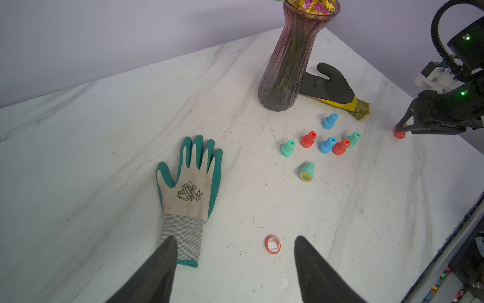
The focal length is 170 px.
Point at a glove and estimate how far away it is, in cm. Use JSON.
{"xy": [187, 196], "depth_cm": 32.4}
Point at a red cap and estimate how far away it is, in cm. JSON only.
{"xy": [340, 147], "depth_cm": 39.1}
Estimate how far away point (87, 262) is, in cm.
27.1
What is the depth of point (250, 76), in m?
0.499
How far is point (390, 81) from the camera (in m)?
0.558
